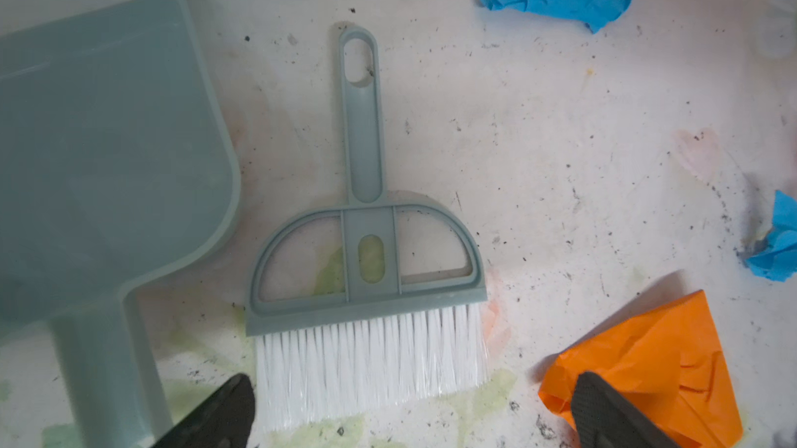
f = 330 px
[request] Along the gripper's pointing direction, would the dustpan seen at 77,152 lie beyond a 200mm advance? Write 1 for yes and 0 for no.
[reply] 0
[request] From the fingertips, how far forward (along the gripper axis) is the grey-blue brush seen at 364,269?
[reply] 68mm
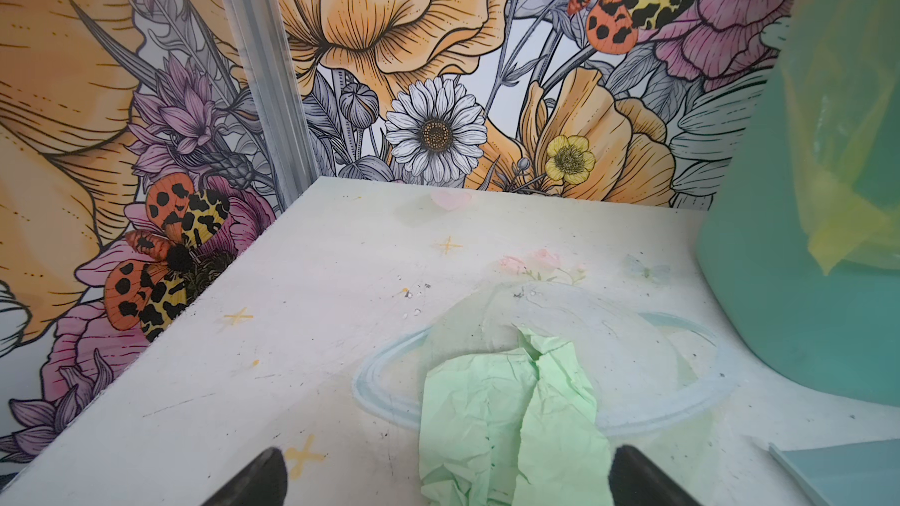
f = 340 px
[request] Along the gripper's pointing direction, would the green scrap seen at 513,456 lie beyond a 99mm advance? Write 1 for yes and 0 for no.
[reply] 0
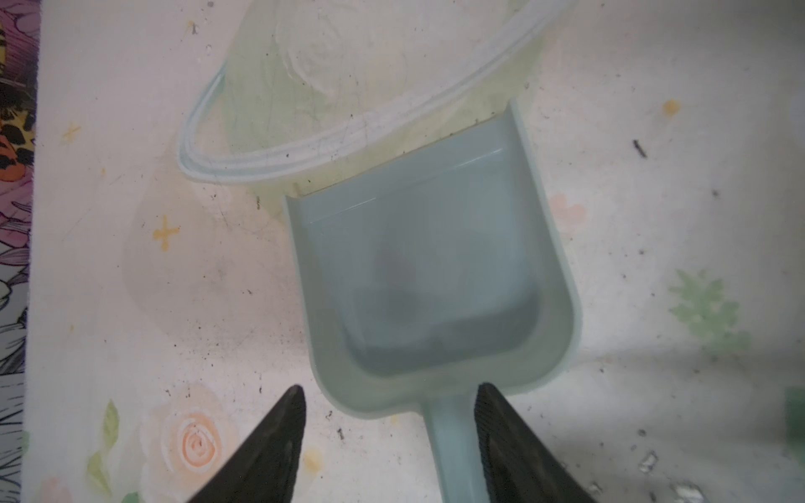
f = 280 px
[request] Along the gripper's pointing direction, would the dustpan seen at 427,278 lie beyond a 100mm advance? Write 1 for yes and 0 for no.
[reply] 0
